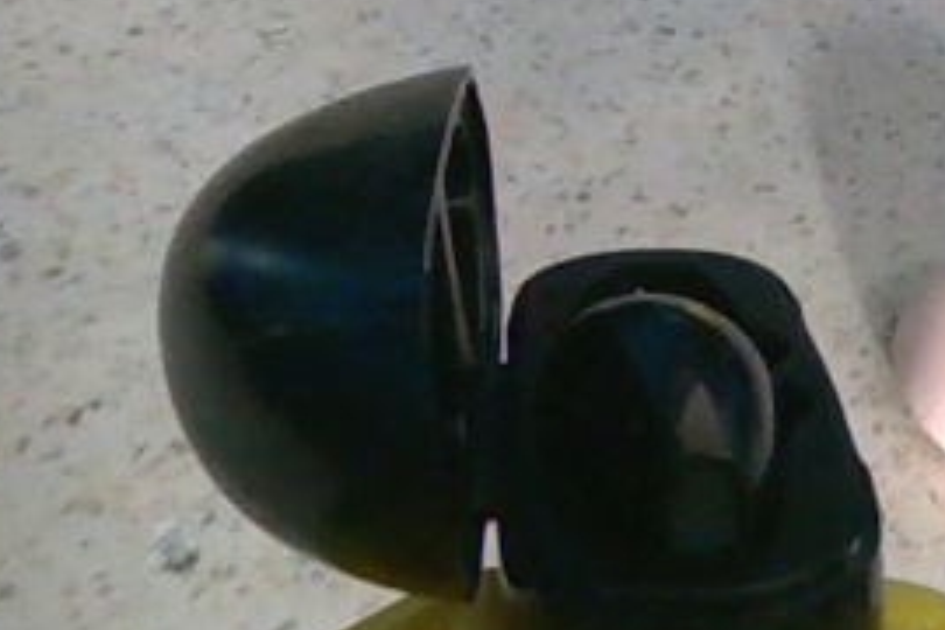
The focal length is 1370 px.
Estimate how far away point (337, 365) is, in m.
0.064
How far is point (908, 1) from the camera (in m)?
0.361
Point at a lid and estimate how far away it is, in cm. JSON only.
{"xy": [330, 274], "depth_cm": 6.5}
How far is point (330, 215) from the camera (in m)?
0.068
